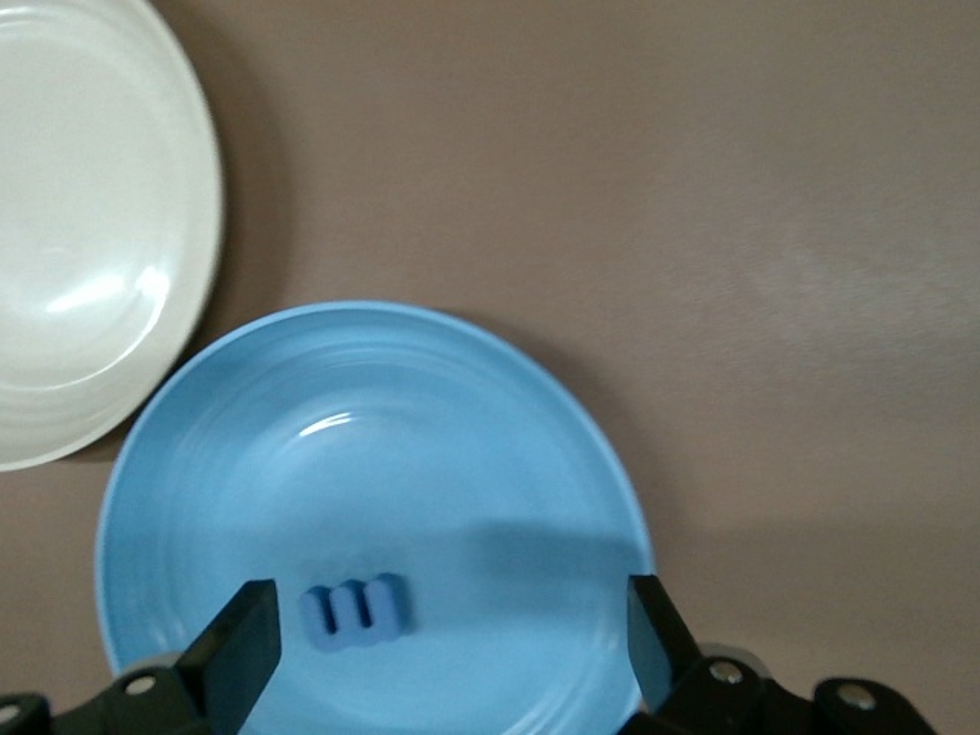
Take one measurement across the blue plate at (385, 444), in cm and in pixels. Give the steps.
True span ≈ 19.1 cm
Edge pixels: (100, 518), (643, 518)
Span in pixels = 643 - 100 = 543 px
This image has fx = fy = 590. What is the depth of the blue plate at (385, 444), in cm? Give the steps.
Distance = focal length × true span / span in pixels = 590 × 19.1 / 543 = 20.8 cm
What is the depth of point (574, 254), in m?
0.21
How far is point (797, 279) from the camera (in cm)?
20.3
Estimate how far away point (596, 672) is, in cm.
20.3
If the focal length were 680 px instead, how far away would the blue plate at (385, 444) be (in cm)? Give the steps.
Distance = focal length × true span / span in pixels = 680 × 19.1 / 543 = 23.9 cm
